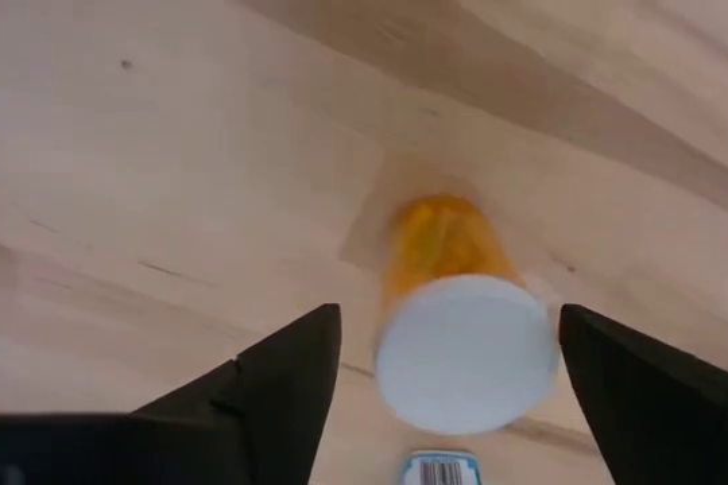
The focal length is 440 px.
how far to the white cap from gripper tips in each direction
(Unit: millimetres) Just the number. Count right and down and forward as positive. +2, +6, -7
